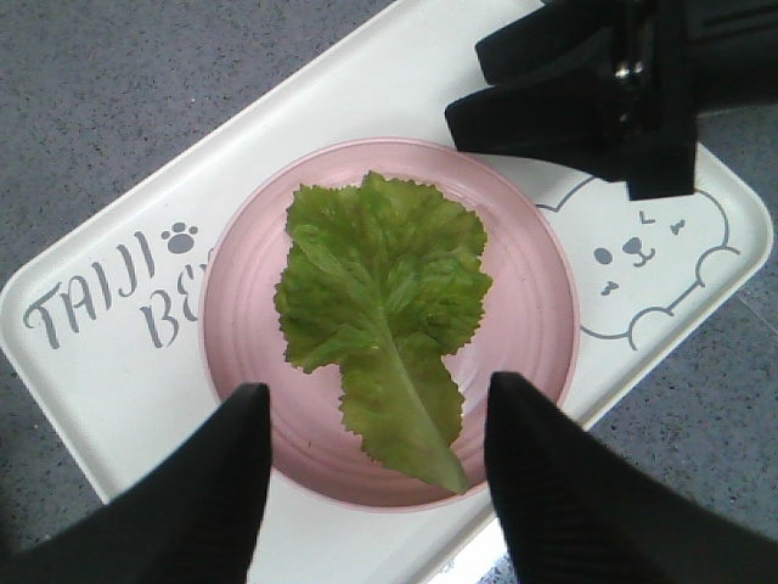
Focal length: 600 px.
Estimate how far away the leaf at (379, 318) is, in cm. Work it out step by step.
True size ≈ 15.1 cm
Endpoints: (365, 450), (394, 179)
Size in the image = √((394 − 365)² + (450 − 179)²) = 273 px
Depth = focal length × true size / size in the image = 600 × 15.1 / 273 = 33.2 cm
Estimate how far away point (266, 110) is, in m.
0.374
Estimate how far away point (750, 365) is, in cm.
33.2
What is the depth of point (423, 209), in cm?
34.6
